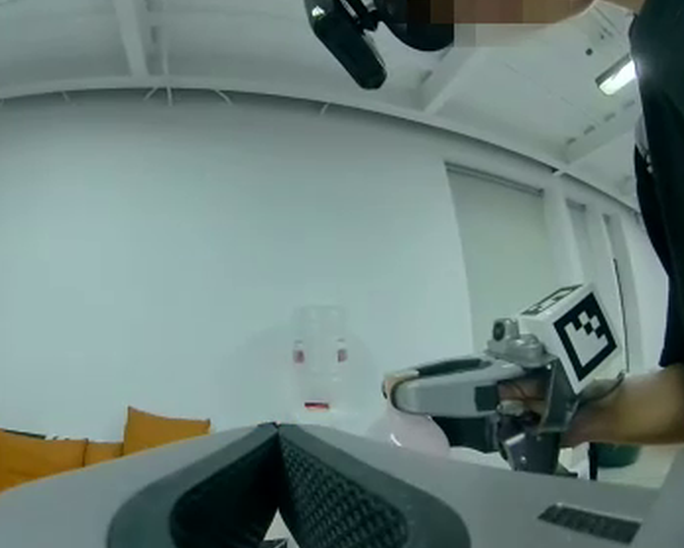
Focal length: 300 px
### What distance is the point at [478, 55] from the camera at, in centimeters? A rough figure will do. Tell me briefly.
About 166 centimeters.

### For this photo, is the point at [500, 162] or the point at [154, 364] closer to the camera? Tell me briefly.
The closer one is the point at [154, 364].

### Guess how far the point at [513, 207] is from the lens. I need it in centimeters. A rough figure will do. Tell me briefly.
Its depth is about 273 centimeters.

### Estimate how far from the lens the point at [18, 165] is. I need it in centimeters. A rough figure will do. Tell me briefly.
I'd say 117 centimeters.

